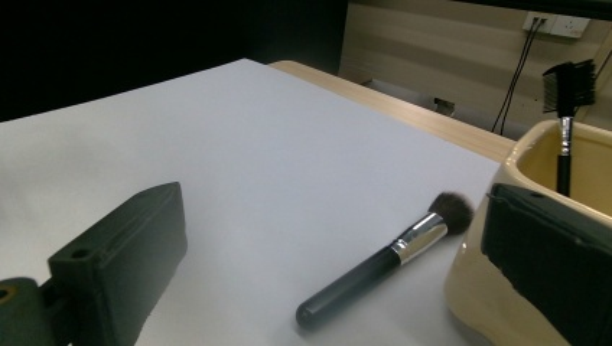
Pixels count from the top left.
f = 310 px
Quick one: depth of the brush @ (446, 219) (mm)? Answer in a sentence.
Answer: Looking through the camera, the brush @ (446, 219) is about 235mm away.
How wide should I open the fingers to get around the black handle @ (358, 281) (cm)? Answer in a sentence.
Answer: The estimated width of the black handle @ (358, 281) is 1.6cm.
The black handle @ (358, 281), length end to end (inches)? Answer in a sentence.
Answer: The actual length of the black handle @ (358, 281) is close to 3.1in.
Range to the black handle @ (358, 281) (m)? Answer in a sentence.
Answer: The black handle @ (358, 281) sits 0.198m from the camera.
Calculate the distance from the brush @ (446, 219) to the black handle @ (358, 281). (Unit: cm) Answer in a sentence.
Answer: The brush @ (446, 219) and the black handle @ (358, 281) are 8.8cm apart.
